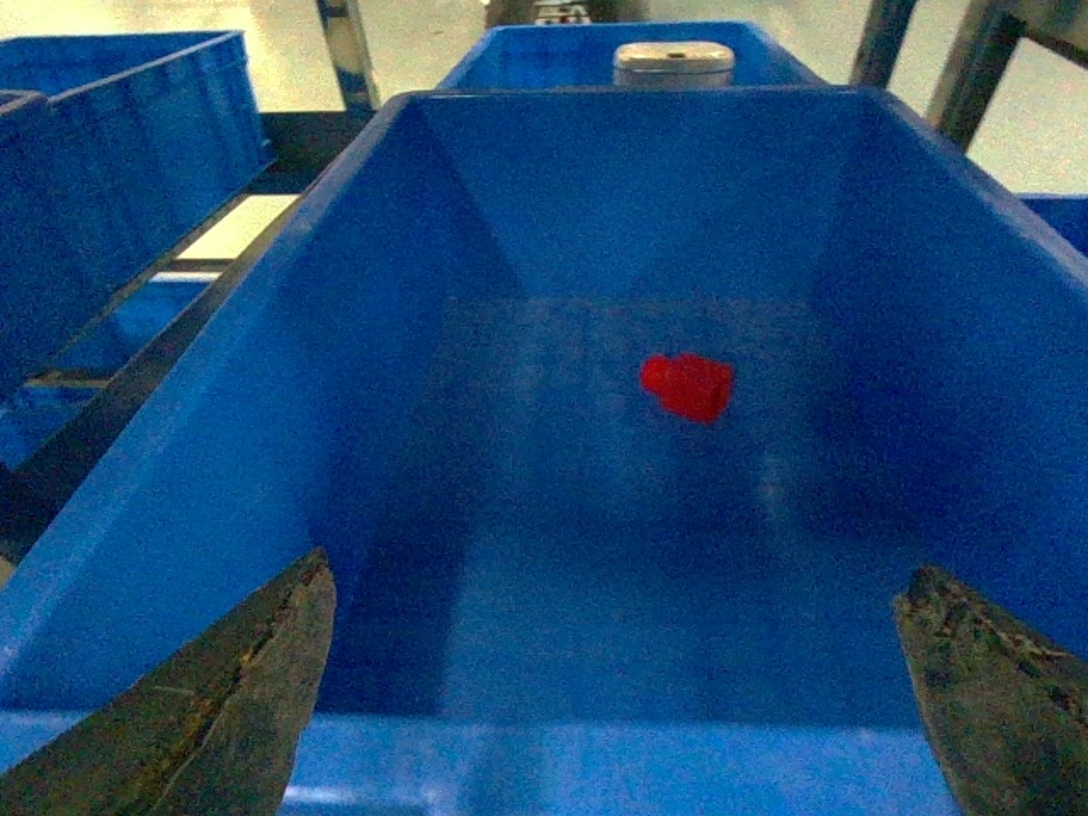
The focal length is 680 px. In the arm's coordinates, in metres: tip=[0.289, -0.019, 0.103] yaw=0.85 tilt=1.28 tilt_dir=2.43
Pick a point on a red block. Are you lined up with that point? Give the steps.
Red block: at (687, 386)
Spot straight below the gripper: (610, 710)
Gap right in the picture: about 0.064 m
Gap up in the picture: about 0.277 m
Picture right, in the arm's axes = (cos(yaw), sin(yaw)) = (cos(0.85), sin(0.85)) = (0.660, 0.751)
Picture up, in the arm's axes = (-sin(yaw), cos(yaw)) = (-0.751, 0.660)
Move = gap right * picture right + gap up * picture up = 0.064 * (0.660, 0.751) + 0.277 * (-0.751, 0.660) = (-0.166, 0.231) m
Goal = tip + move = (0.289, -0.019) + (-0.166, 0.231) = (0.123, 0.212) m
Distance to move = sqrt((-0.166)^2 + 0.231^2) = 0.284 m
Lined up (within 0.02 m)? 0.284 >= 0.02, so no
